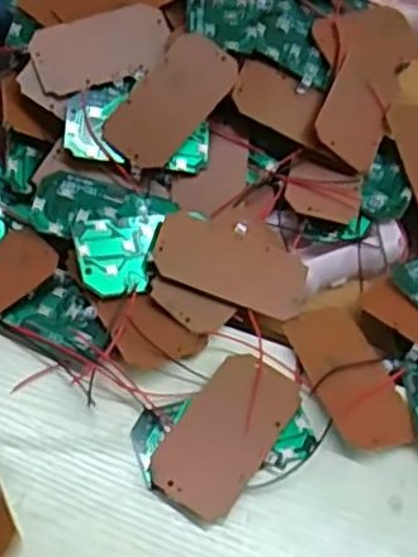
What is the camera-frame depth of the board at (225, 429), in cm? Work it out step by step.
Opposite edges: (272, 367), (176, 505)
Physical span across the view ≈ 7.1 cm
Span in pixels = √((272 − 176)² + (505 − 367)²) = 168 px
Focal length ≈ 740 px
Depth = focal length × physical span / span in pixels = 740 × 7.1 / 168 = 31.3 cm
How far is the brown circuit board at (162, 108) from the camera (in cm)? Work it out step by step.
Opposite edges: (218, 46), (123, 155)
Physical span across the view ≈ 7.4 cm
Span in pixels = √((218 − 123)² + (155 − 46)²) = 145 px
Depth = focal length × physical span / span in pixels = 740 × 7.4 / 145 = 37.8 cm
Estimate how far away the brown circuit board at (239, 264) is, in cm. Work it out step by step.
Opposite edges: (158, 231), (305, 285)
Physical span across the view ≈ 7.5 cm
Span in pixels = √((305 − 158)² + (285 − 231)²) = 157 px
Depth = focal length × physical span / span in pixels = 740 × 7.5 / 157 = 35.4 cm
